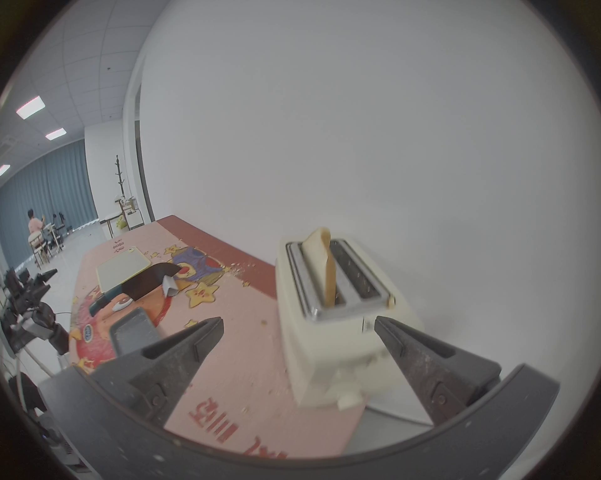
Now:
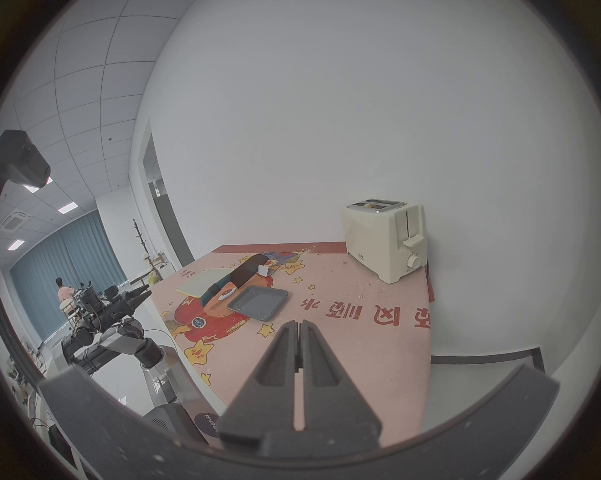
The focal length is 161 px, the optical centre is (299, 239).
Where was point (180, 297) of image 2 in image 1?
[93, 282]
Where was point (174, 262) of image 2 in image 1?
[142, 211]
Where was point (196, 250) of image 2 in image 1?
[157, 210]
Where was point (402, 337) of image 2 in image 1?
out of view
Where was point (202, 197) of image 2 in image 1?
[160, 154]
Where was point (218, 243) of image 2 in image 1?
[171, 210]
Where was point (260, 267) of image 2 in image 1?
[165, 280]
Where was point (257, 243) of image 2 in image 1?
[200, 229]
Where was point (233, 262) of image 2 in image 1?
[158, 251]
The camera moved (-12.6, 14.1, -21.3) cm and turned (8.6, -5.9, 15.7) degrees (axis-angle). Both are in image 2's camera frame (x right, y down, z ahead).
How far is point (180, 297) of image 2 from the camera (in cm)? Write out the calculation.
Same point in image 1: (93, 282)
Lens distortion: too large to triangulate
Depth by eye ≈ 53.1 cm
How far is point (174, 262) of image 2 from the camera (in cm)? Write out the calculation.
Same point in image 1: (142, 211)
Lens distortion: too large to triangulate
Depth by eye ≈ 251.7 cm
